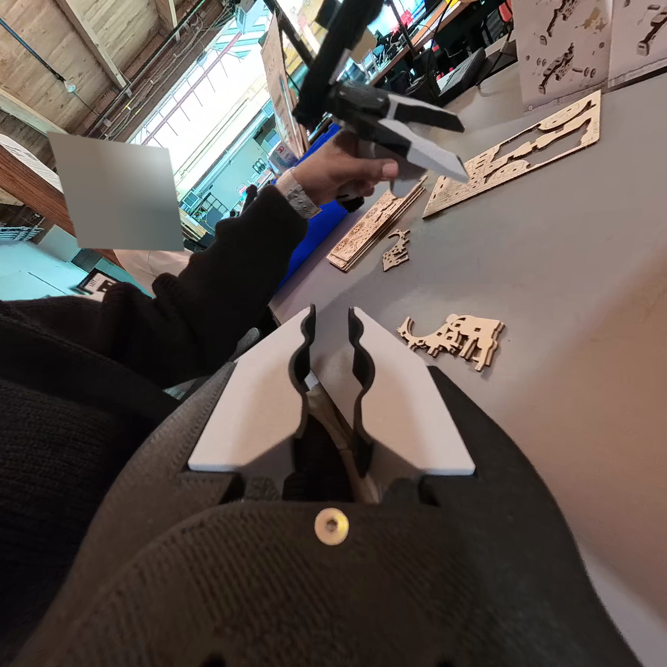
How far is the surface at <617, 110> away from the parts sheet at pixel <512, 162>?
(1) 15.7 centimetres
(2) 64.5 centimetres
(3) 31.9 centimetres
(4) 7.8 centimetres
4
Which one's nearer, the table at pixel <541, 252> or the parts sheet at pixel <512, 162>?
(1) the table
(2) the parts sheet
1
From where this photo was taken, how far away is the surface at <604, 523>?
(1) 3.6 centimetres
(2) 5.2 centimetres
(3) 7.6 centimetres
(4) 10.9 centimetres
4
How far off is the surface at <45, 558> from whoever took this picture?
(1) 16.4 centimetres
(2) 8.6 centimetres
1
